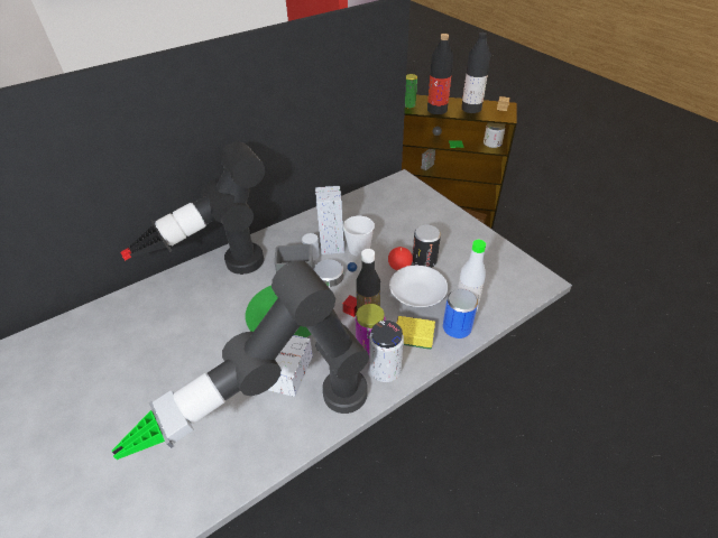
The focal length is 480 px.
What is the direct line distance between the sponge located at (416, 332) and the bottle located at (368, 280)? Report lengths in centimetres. 17.9
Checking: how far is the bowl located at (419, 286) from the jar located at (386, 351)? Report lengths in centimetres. 34.8
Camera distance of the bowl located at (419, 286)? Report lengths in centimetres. 132.5
